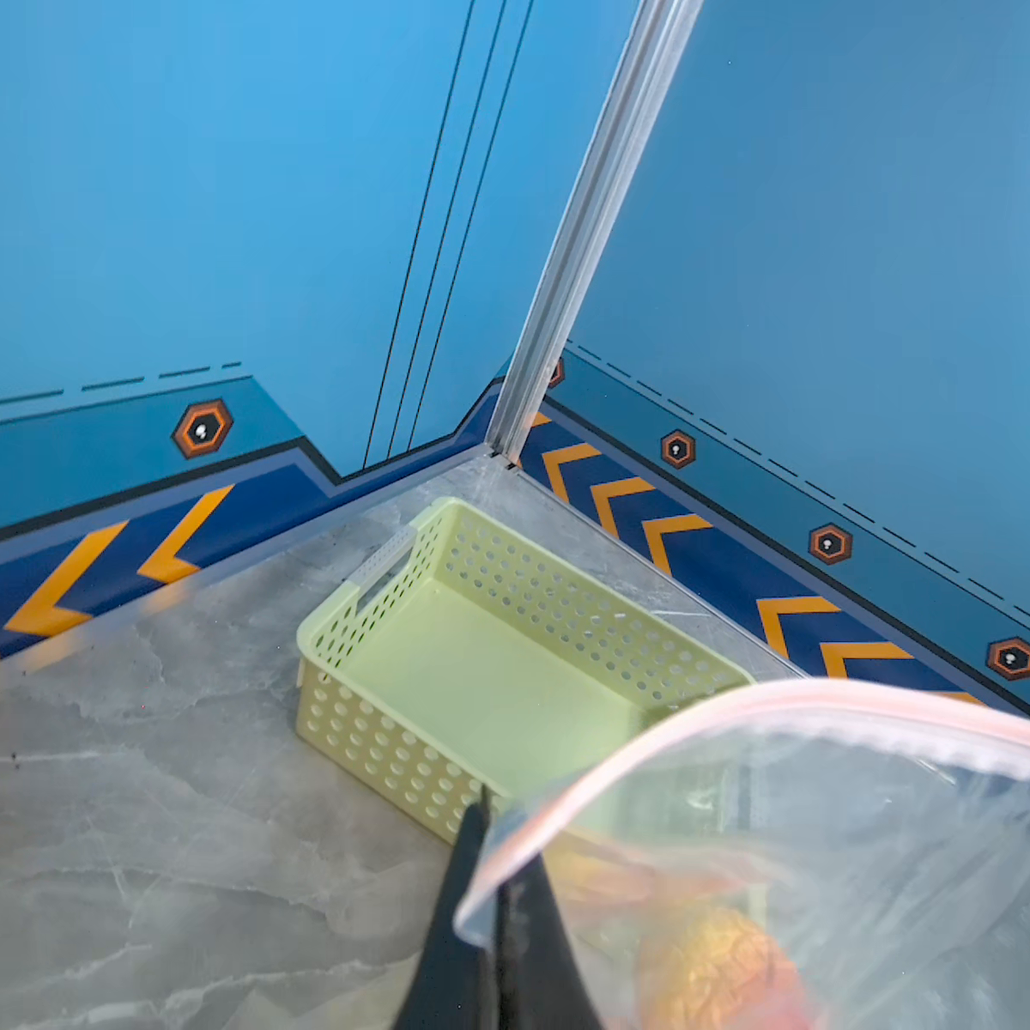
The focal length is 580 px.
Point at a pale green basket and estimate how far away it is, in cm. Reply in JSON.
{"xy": [492, 670], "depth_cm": 47.8}
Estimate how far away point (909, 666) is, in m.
0.647
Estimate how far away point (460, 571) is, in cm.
52.5
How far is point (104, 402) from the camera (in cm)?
34.5
